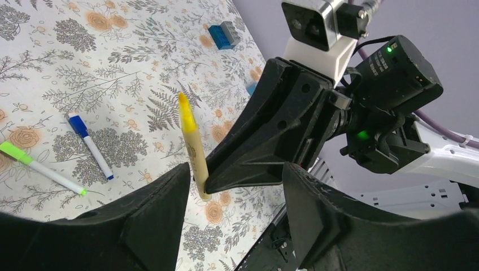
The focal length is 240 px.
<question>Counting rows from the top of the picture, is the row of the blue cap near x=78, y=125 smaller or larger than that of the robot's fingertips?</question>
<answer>Smaller</answer>
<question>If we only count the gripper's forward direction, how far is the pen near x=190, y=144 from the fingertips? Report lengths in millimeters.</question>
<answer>About 18 mm</answer>
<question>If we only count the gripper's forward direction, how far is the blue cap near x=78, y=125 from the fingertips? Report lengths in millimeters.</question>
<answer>About 154 mm</answer>
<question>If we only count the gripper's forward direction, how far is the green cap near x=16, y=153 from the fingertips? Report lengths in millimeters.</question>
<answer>About 88 mm</answer>
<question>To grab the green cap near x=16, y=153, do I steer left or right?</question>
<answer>Left</answer>
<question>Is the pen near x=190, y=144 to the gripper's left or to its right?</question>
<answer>Left</answer>
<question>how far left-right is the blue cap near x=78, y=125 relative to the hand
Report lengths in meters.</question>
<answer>Left by 0.231 m</answer>
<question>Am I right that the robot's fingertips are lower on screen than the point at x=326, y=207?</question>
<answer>No</answer>
